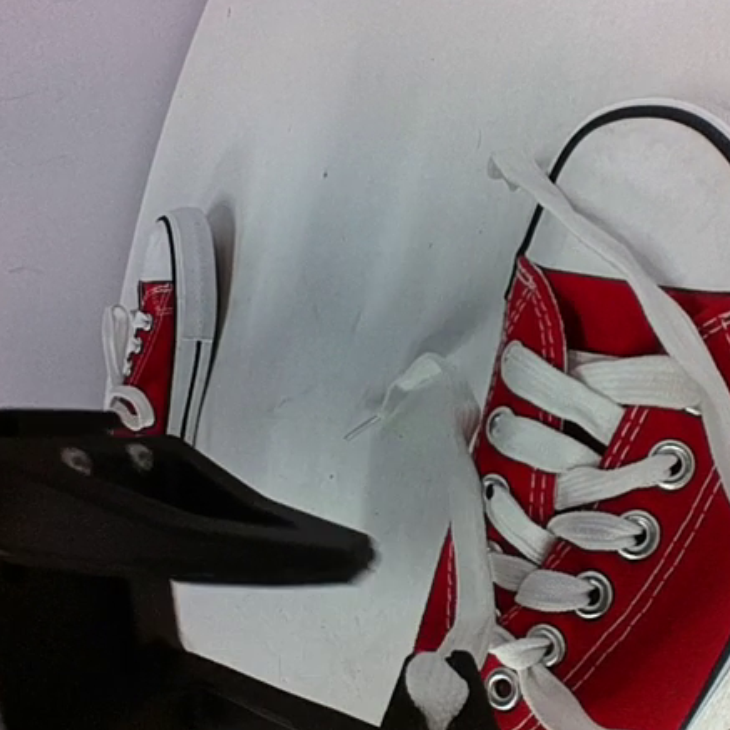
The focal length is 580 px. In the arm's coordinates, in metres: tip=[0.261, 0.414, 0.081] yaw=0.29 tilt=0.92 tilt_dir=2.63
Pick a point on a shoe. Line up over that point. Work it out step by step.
Shoe: pixel (156, 338)
Where the gripper would land: (540, 635)
Offset right in the picture: about -0.265 m
Offset up in the picture: about 0.111 m
Picture right, in the arm's axes = (cos(yaw), sin(yaw)) = (cos(0.29), sin(0.29)) = (0.958, 0.286)
Picture up, in the arm's axes = (-sin(yaw), cos(yaw)) = (-0.286, 0.958)
Move = offset right * picture right + offset up * picture up = -0.265 * (0.958, 0.286) + 0.111 * (-0.286, 0.958) = (-0.286, 0.031) m
Goal = tip + move = (0.261, 0.414) + (-0.286, 0.031) = (-0.025, 0.445) m
Distance to move = sqrt((-0.286)^2 + 0.031^2) = 0.288 m
Lined up before the move (within 0.02 m)? 0.288 >= 0.02, so no
